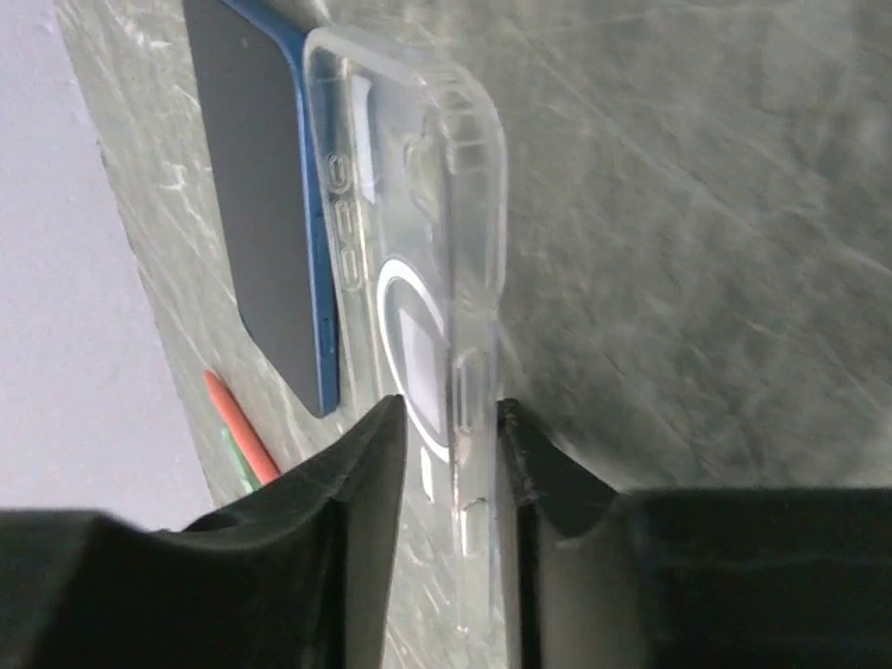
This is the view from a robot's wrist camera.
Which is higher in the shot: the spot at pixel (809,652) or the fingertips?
The fingertips.
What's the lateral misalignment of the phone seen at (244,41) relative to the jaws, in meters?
Left: 0.058 meters.
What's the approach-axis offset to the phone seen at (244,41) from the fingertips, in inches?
3.3 inches.
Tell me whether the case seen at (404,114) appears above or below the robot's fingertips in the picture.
Above.
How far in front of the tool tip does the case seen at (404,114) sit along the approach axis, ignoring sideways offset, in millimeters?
36 millimeters.
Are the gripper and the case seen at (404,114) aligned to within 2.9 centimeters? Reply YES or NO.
NO.
